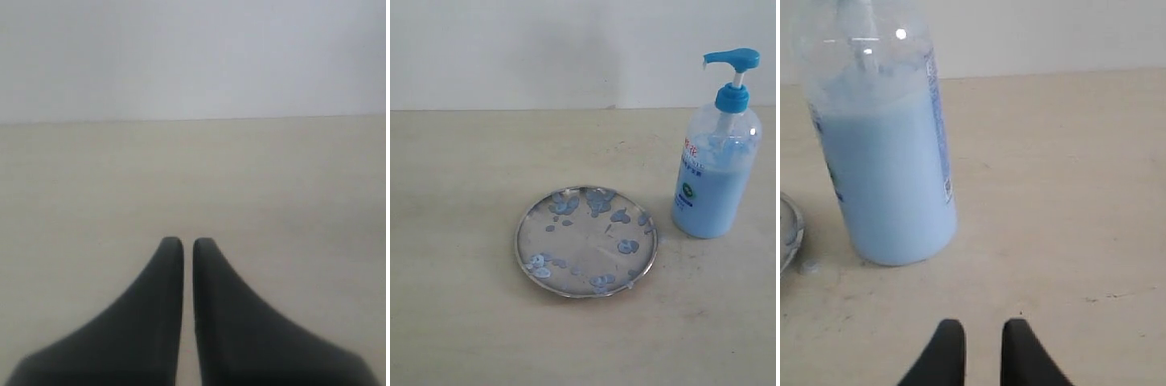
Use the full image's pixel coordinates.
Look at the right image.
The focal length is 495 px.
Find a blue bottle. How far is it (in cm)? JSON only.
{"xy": [887, 152], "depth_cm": 32.1}
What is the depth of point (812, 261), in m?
0.399
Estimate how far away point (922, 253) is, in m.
0.383
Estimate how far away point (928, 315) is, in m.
0.343
